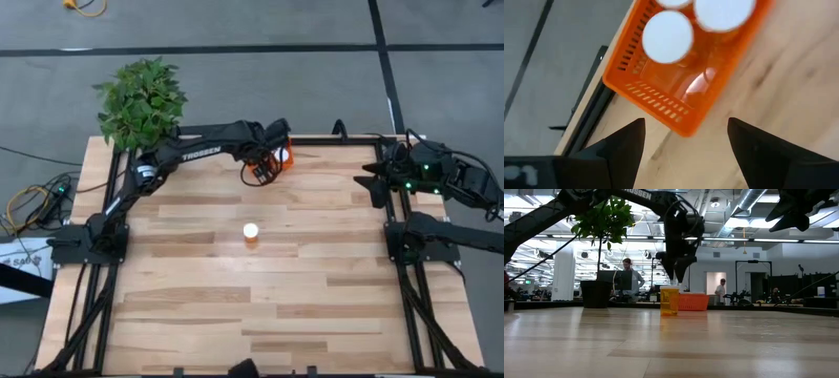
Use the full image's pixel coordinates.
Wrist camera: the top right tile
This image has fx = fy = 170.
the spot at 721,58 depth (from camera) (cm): 19.1
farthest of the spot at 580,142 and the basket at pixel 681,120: spot at 580,142
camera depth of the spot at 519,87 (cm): 150.7
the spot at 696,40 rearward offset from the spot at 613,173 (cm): 13.2
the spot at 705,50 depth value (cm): 19.6
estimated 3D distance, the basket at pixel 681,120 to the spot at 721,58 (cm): 8.2
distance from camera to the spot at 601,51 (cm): 62.0
